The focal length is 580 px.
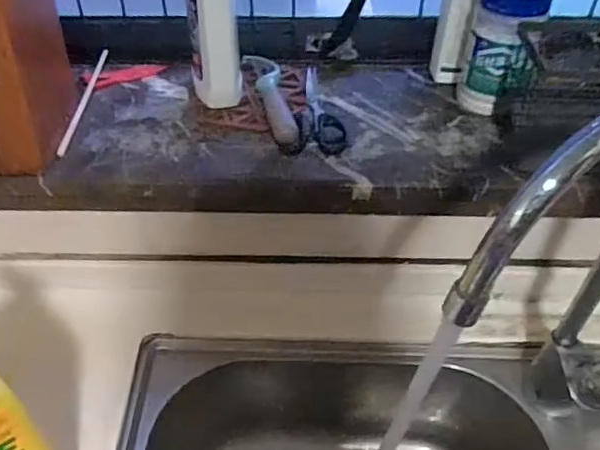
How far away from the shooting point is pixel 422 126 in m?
0.589

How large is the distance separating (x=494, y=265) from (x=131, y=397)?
41.2cm

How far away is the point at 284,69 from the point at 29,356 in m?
0.436

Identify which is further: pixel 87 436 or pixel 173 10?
pixel 173 10

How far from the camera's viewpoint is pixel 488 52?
564 mm

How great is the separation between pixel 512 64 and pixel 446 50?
9.3 cm

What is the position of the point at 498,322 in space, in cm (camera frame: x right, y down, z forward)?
(22.8, 11.2, 67.5)

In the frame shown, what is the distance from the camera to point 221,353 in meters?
0.666

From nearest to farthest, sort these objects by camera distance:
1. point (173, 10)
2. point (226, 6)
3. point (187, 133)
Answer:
point (226, 6)
point (187, 133)
point (173, 10)

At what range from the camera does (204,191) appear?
55.7 centimetres

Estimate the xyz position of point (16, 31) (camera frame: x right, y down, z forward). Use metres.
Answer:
(-0.233, -0.159, 0.467)

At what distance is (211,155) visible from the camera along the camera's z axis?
548mm

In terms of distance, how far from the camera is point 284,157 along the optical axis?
55.1 centimetres

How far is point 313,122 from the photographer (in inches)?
22.58

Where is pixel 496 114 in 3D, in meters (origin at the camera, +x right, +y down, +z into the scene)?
(0.197, -0.111, 0.588)

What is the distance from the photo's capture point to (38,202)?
0.539 m

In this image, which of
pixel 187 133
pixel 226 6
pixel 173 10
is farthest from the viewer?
pixel 173 10

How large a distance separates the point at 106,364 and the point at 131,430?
7.4 centimetres

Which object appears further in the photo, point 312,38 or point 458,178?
point 312,38

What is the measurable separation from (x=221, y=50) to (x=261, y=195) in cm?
14.2

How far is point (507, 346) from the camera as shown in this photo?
26.21 inches

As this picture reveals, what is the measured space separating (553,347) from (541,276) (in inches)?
3.78

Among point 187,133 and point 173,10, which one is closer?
point 187,133
